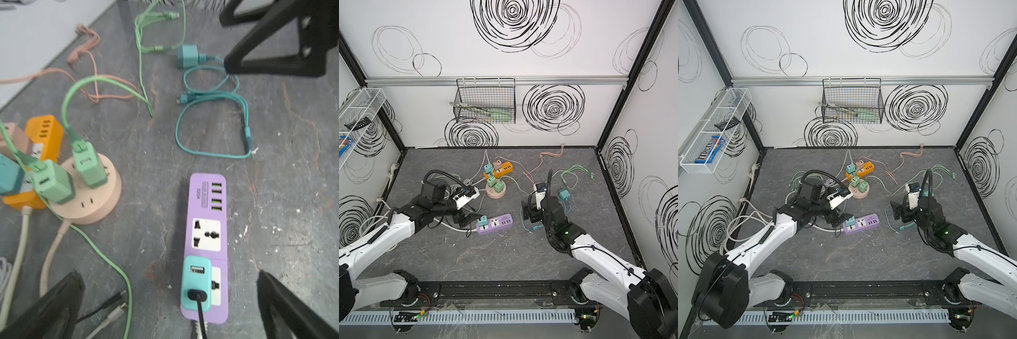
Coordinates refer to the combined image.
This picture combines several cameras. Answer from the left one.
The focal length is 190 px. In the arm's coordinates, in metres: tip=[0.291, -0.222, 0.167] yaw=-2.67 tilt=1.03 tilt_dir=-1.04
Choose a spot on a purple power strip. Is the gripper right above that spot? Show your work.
Purple power strip: at (207, 235)
Where the gripper would land: (180, 292)
Gap right in the image ~ 0.035 m
Gap up in the image ~ 0.054 m
Image right, in the arm's axes = (cos(yaw), sin(yaw)) = (cos(-2.67), sin(-2.67)) = (-0.891, -0.454)
Image up, in the arm's axes = (-sin(yaw), cos(yaw)) = (0.454, -0.891)
Move = gap right * image right + gap up * image up = 0.035 * (-0.891, -0.454) + 0.054 * (0.454, -0.891) = (-0.007, -0.064) m
Goal = tip + move = (0.291, -0.222) + (-0.007, -0.064) = (0.284, -0.286) m
Length of the move = sqrt((-0.007)**2 + (-0.064)**2) = 0.064 m
Lined up (within 0.02 m)? 0.064 >= 0.02, so no
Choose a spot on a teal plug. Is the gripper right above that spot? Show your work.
Teal plug: at (195, 283)
Where the gripper would land: (180, 292)
Gap right in the image ~ 0.015 m
Gap up in the image ~ 0.003 m
Image right, in the arm's axes = (cos(yaw), sin(yaw)) = (cos(-2.67), sin(-2.67)) = (-0.891, -0.454)
Image up, in the arm's axes = (-sin(yaw), cos(yaw)) = (0.454, -0.891)
Move = gap right * image right + gap up * image up = 0.015 * (-0.891, -0.454) + 0.003 * (0.454, -0.891) = (-0.012, -0.009) m
Goal = tip + move = (0.291, -0.222) + (-0.012, -0.009) = (0.279, -0.231) m
Length of the move = sqrt((-0.012)**2 + (-0.009)**2) = 0.015 m
Lined up (within 0.02 m)? 0.015 < 0.02, so yes
